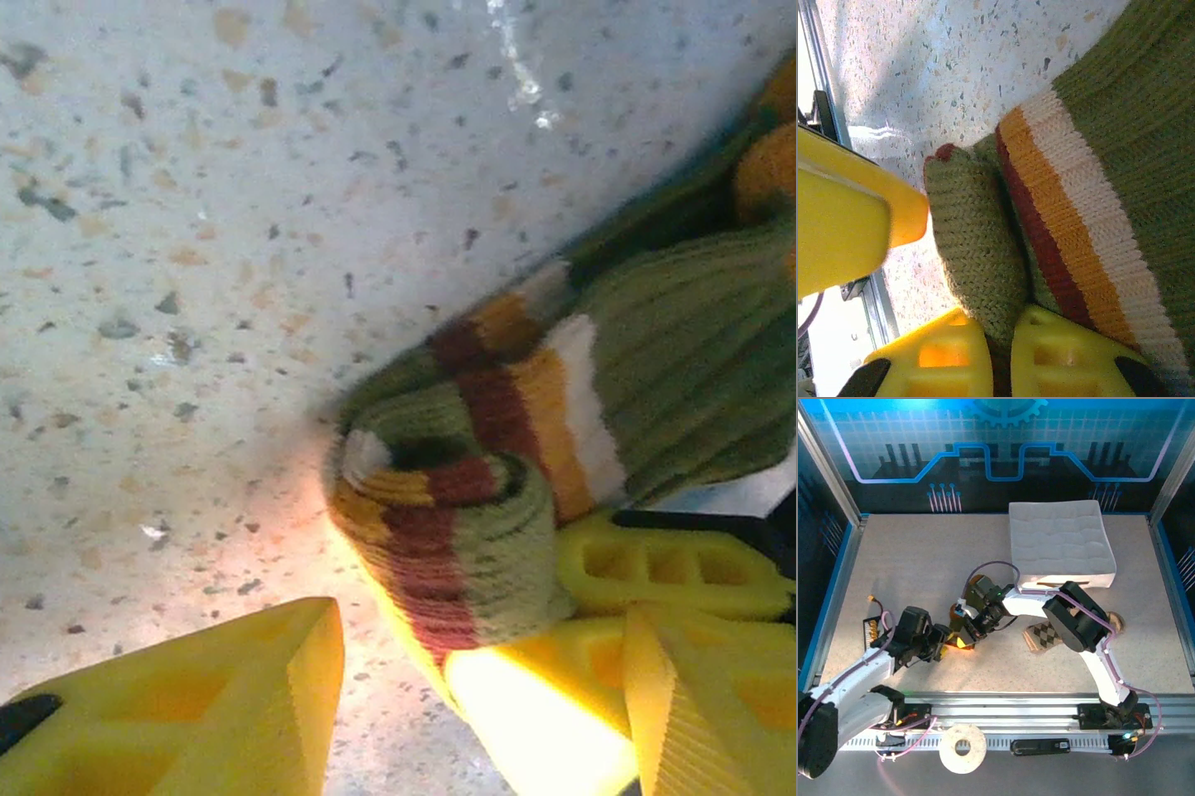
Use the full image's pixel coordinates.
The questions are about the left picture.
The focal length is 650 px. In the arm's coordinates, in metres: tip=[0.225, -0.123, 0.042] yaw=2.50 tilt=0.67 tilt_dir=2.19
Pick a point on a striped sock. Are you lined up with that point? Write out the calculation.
Striped sock: pixel (440, 523)
Where the gripper would land if lowered straight down: (426, 568)
Offset right in the picture ≈ 0.003 m
Offset up in the picture ≈ 0.009 m
Picture right, in the arm's axes = (cos(yaw), sin(yaw)) = (cos(2.50), sin(2.50)) = (-0.801, 0.598)
Picture up, in the arm's axes = (-sin(yaw), cos(yaw)) = (-0.598, -0.801)
Move = offset right × picture right + offset up × picture up = 0.003 × (-0.801, 0.598) + 0.009 × (-0.598, -0.801) = (-0.008, -0.005) m
New position = tip + move = (0.225, -0.123) + (-0.008, -0.005) = (0.217, -0.128) m
Distance to move = √((-0.008)² + (-0.005)²) = 0.009 m
Lined up (within 0.02 m)? 0.009 < 0.02, so yes
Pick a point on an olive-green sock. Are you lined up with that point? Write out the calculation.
Olive-green sock: pixel (688, 332)
Where the gripper would land if lowered straight down: (426, 568)
Offset right in the picture ≈ 0.067 m
Offset up in the picture ≈ 0.016 m
Picture right, in the arm's axes = (cos(yaw), sin(yaw)) = (cos(2.50), sin(2.50)) = (-0.801, 0.598)
Picture up, in the arm's axes = (-sin(yaw), cos(yaw)) = (-0.598, -0.801)
Move = offset right × picture right + offset up × picture up = 0.067 × (-0.801, 0.598) + 0.016 × (-0.598, -0.801) = (-0.063, 0.027) m
New position = tip + move = (0.225, -0.123) + (-0.063, 0.027) = (0.162, -0.096) m
Distance to move = √((-0.063)² + 0.027²) = 0.069 m
Lined up (within 0.02 m)? 0.069 ≥ 0.02, so no
